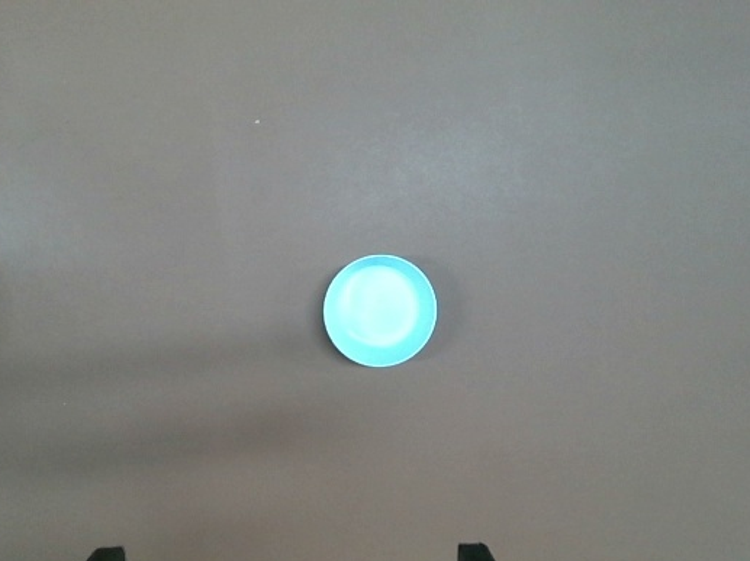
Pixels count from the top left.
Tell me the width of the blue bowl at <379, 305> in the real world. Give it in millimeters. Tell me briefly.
121 mm or so.
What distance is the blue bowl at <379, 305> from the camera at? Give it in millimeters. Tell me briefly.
Looks like 627 mm.
